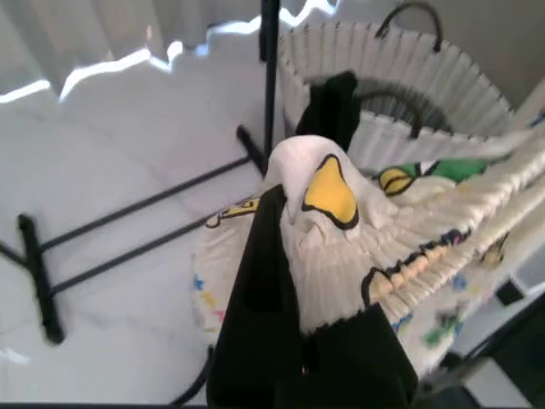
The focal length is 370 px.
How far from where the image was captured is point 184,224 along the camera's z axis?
1066 millimetres

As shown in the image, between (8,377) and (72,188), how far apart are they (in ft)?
1.763

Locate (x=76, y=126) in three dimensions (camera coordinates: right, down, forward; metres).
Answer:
(-0.675, -0.268, 1.232)

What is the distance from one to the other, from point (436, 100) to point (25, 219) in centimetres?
115.4

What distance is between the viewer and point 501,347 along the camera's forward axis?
18.40 inches

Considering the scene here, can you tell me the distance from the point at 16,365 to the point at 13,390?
0.055 m

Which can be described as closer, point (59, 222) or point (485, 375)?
point (485, 375)

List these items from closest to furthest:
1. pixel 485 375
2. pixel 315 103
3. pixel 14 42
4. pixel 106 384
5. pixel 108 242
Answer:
pixel 485 375 → pixel 315 103 → pixel 106 384 → pixel 108 242 → pixel 14 42

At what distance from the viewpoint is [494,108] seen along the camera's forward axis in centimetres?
78.1

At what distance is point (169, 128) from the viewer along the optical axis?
1250mm

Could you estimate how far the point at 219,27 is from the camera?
1524mm

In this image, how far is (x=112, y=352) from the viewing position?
87.4 cm

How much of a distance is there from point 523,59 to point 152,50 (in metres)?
1.316

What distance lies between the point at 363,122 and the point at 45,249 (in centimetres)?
89.9

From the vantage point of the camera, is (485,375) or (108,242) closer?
(485,375)

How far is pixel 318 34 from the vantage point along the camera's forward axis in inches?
34.80

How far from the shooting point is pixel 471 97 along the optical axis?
0.828 meters

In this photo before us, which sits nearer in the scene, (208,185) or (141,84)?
(208,185)

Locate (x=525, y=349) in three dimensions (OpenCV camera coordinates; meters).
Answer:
(0.317, 0.182, 0.469)

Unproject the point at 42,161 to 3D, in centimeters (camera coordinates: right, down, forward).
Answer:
(-74.4, -13.8, 115.0)

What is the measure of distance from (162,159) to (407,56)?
0.768 metres

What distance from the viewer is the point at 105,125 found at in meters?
1.240

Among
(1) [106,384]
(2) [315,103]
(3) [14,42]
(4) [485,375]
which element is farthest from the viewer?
(3) [14,42]
